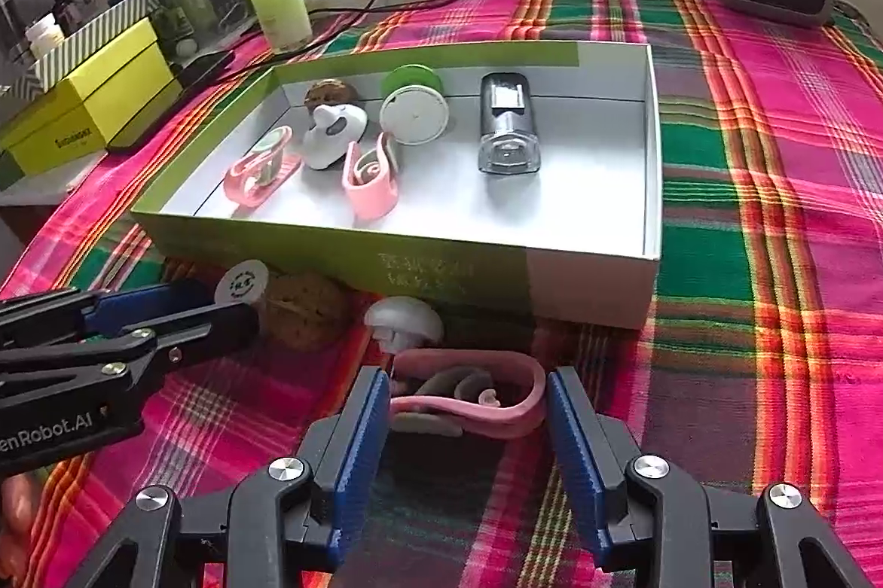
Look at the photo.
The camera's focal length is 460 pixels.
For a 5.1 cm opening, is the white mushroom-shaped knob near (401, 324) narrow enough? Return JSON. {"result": true}
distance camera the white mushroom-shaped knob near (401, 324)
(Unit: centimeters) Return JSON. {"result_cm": 14.4}
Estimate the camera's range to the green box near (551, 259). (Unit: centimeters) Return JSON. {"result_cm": 12.9}
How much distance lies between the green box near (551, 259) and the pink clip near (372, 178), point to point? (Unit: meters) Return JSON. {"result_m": 0.105}
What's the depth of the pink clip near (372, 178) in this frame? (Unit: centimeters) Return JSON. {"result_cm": 20.2}
